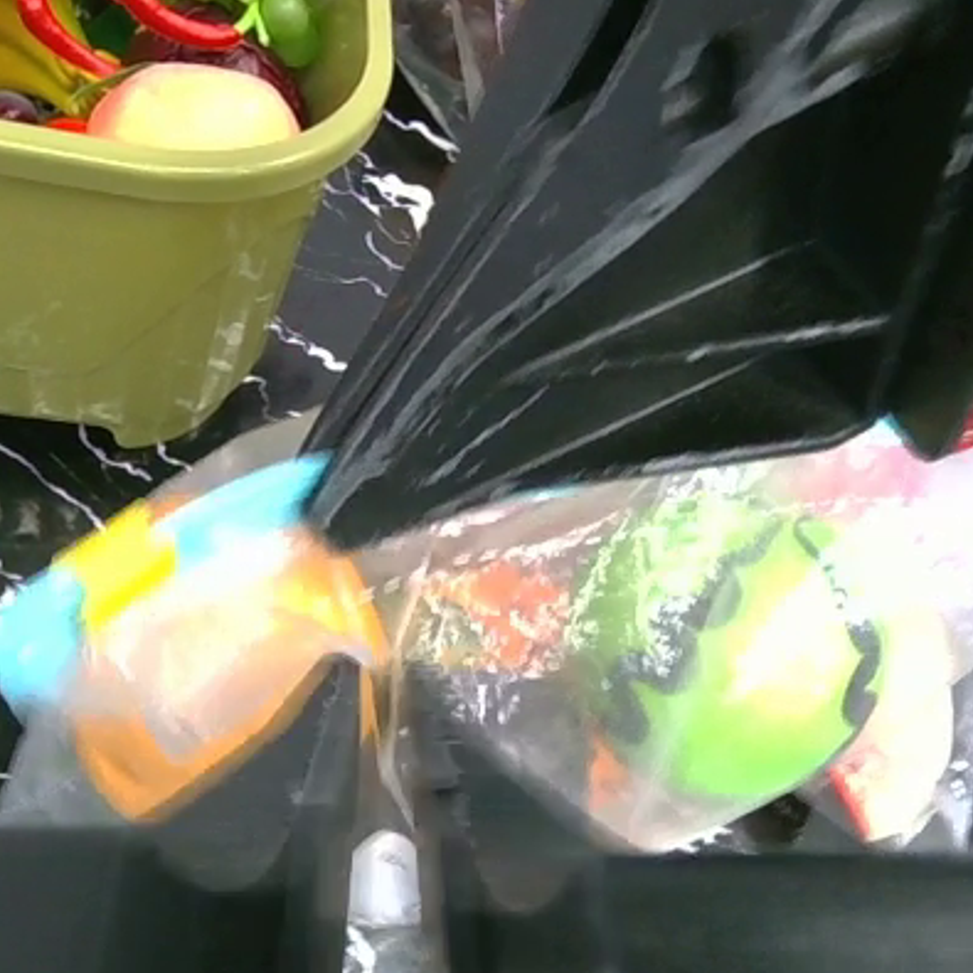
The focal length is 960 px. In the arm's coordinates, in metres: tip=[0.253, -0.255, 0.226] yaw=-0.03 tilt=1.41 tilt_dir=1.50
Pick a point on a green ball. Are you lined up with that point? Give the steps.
Green ball: pixel (740, 710)
Going straight down, the gripper lands at: (218, 928)
Offset right in the image ~ 0.085 m
Offset up in the image ~ 0.019 m
Image right, in the arm's axes = (cos(yaw), sin(yaw)) = (cos(-0.03), sin(-0.03)) = (1.000, -0.030)
Image up, in the arm's axes = (-sin(yaw), cos(yaw)) = (0.030, 1.000)
Move = offset right * image right + offset up * image up = 0.085 * (1.000, -0.030) + 0.019 * (0.030, 1.000) = (0.086, 0.016) m
New position = tip + move = (0.253, -0.255) + (0.086, 0.016) = (0.339, -0.239) m
Distance to move = sqrt(0.086**2 + 0.016**2) = 0.087 m
Lined up (within 0.02 m)? 0.087 >= 0.02, so no
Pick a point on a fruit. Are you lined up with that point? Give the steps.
Fruit: pixel (181, 107)
Going straight down, the gripper lands at: (218, 928)
Offset right in the image ~ -0.052 m
Offset up in the image ~ 0.209 m
Image right, in the arm's axes = (cos(yaw), sin(yaw)) = (cos(-0.03), sin(-0.03)) = (1.000, -0.030)
Image up, in the arm's axes = (-sin(yaw), cos(yaw)) = (0.030, 1.000)
Move = offset right * image right + offset up * image up = -0.052 * (1.000, -0.030) + 0.209 * (0.030, 1.000) = (-0.046, 0.211) m
New position = tip + move = (0.253, -0.255) + (-0.046, 0.211) = (0.207, -0.044) m
Distance to move = sqrt((-0.046)**2 + 0.211**2) = 0.216 m
Lined up (within 0.02 m)? 0.216 >= 0.02, so no
